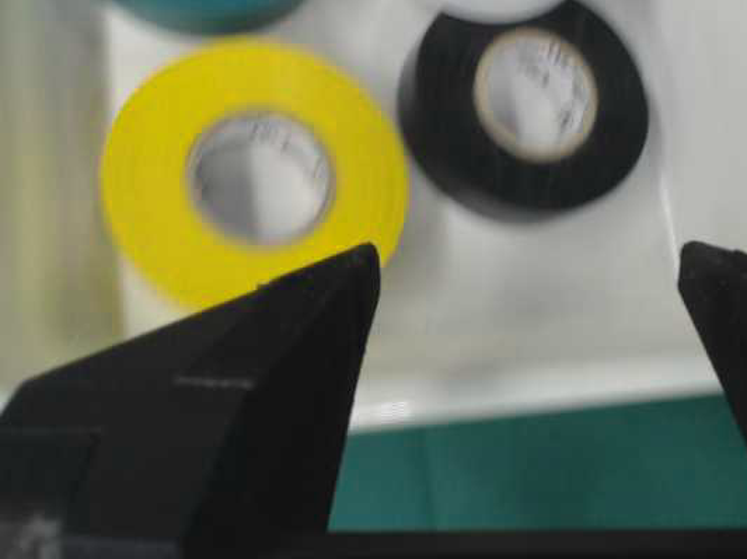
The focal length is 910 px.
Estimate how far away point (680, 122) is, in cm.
28.5
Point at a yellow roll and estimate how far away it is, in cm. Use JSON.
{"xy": [254, 174], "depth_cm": 24.4}
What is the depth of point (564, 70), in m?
0.263
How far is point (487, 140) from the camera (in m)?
0.247
